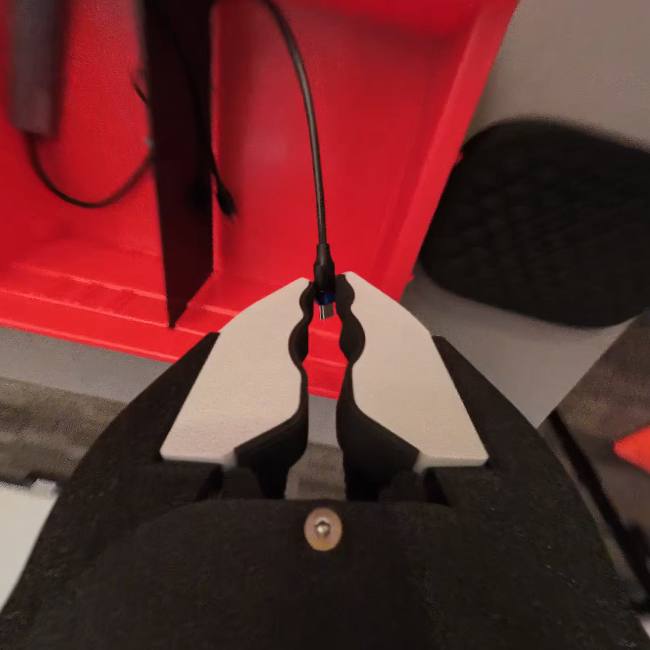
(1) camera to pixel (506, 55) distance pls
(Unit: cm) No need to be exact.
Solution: Somewhere near 17 centimeters.
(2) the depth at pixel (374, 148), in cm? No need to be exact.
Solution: Maybe 21 centimeters.
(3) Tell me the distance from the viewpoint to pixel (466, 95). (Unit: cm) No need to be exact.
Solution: 15 centimeters, roughly.
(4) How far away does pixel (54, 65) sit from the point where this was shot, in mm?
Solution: Depth: 193 millimeters.
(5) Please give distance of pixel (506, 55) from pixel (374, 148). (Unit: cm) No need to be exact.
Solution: That's roughly 9 centimeters.
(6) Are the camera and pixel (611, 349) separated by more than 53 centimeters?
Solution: Yes
